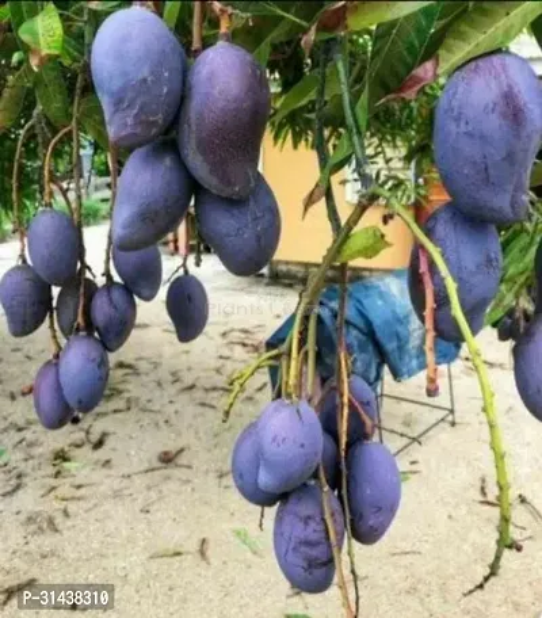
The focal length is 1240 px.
depth from camera for the purple mango near 306,538
[1] 131 centimetres
[2] 205 centimetres
1
Estimate how far from the lens the cluster of mangoes near 300,488 is.
[1] 206 centimetres
[2] 132 centimetres
2
What's the camera's distance to the fruit stalk near 484,390?
[1] 686 centimetres
[2] 105 centimetres
[3] 196 centimetres
[4] 367 centimetres
2
How far off is the point at 87,370 from whoever took this picture?
[1] 168 centimetres
[2] 334 centimetres
[3] 663 centimetres
1
Give me the direct distance from the purple mango near 306,538 to the fruit stalk near 484,390.
[1] 35 centimetres
[2] 75 centimetres
[3] 51 centimetres
[4] 111 centimetres
1
what depth is the point at 255,201 at
[1] 68 centimetres
[2] 125 centimetres
2
Given the point at 485,115 and the point at 58,222, return the one farther from the camera.
[1] the point at 485,115
[2] the point at 58,222
2
Kindly provide the distance between the cluster of mangoes near 300,488 and the point at 485,115.
[1] 23 centimetres
[2] 44 centimetres
2
